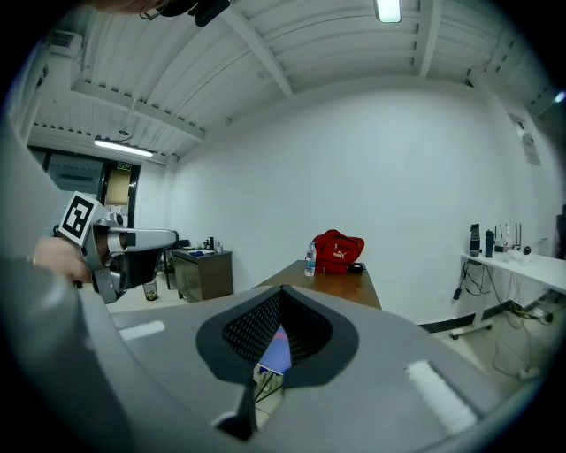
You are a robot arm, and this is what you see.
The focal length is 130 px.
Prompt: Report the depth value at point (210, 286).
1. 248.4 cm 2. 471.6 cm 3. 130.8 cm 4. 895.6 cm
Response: 3.

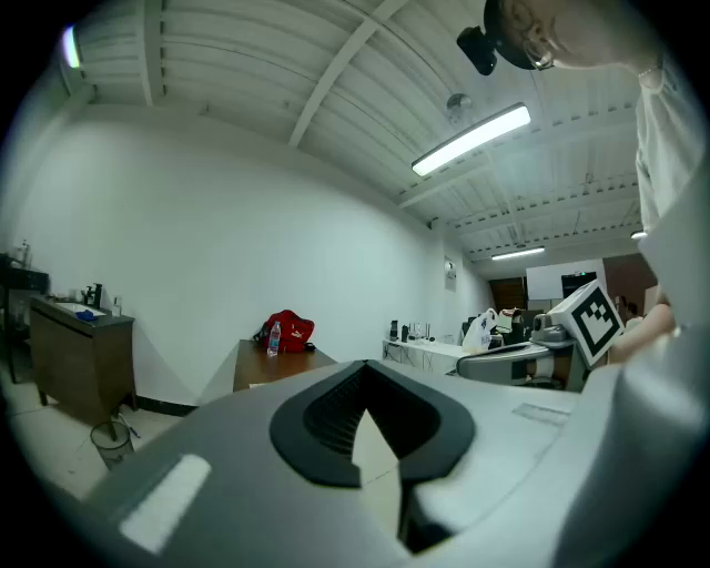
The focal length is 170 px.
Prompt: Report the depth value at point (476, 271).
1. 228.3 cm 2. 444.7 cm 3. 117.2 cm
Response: 2.

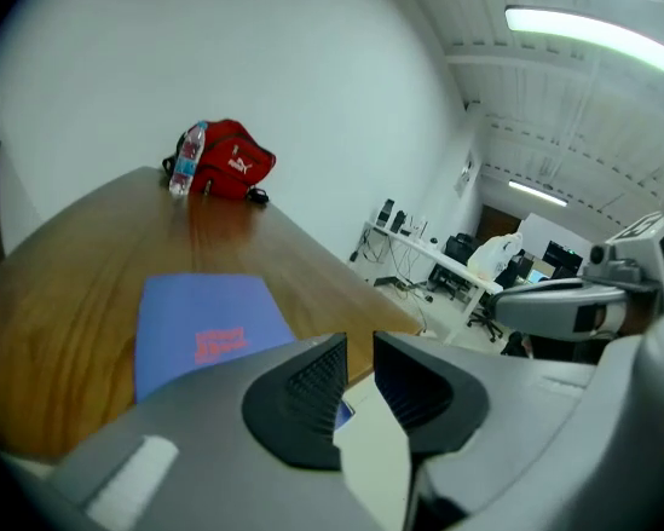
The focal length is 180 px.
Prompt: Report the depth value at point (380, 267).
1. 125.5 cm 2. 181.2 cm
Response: 2.

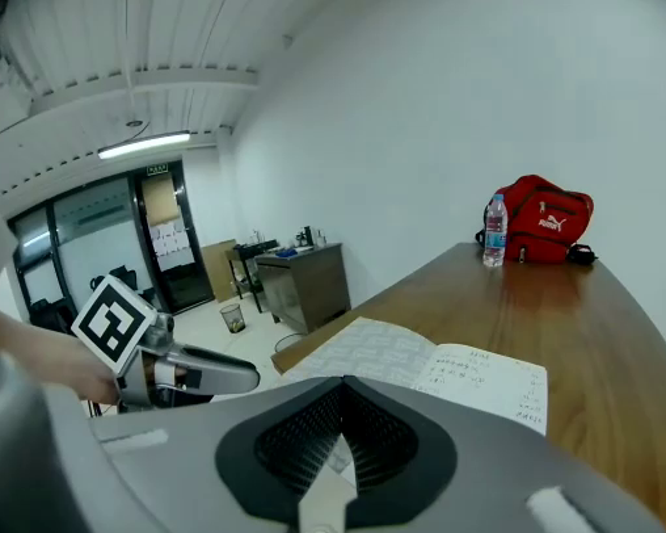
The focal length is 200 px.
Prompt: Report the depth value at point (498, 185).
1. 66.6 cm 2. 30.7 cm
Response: 1.

